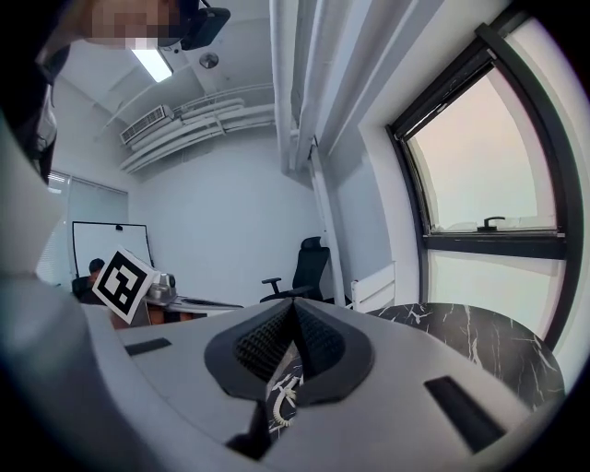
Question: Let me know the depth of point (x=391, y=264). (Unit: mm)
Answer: 732 mm.

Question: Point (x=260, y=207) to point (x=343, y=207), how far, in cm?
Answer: 113.4 cm.

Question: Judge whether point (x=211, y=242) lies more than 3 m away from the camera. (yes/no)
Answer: No.

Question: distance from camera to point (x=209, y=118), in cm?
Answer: 140.4 cm.

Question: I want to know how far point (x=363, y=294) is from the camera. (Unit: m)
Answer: 0.622 m.

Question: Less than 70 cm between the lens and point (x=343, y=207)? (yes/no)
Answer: No.

